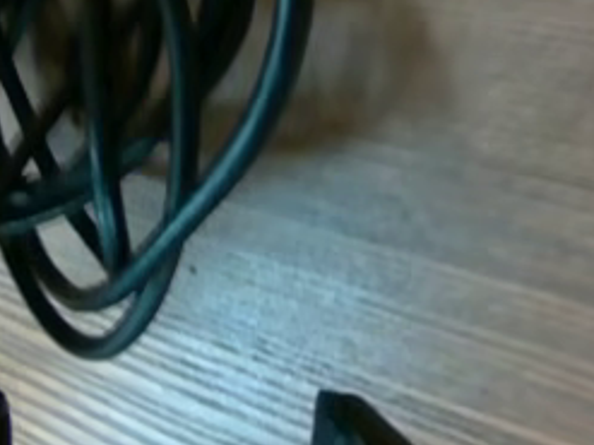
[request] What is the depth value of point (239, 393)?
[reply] Approximately 234 millimetres.
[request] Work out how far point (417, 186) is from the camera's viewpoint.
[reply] Approximately 185 millimetres.
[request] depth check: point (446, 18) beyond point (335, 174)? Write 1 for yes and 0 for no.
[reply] 0
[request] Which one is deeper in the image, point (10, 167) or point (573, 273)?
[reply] Point (10, 167).
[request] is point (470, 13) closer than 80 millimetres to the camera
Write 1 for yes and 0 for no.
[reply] 0
